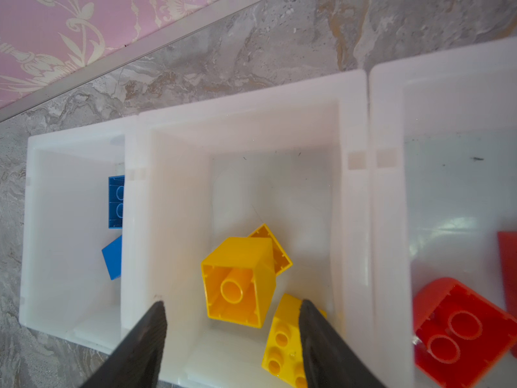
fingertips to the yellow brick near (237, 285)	2.1 cm
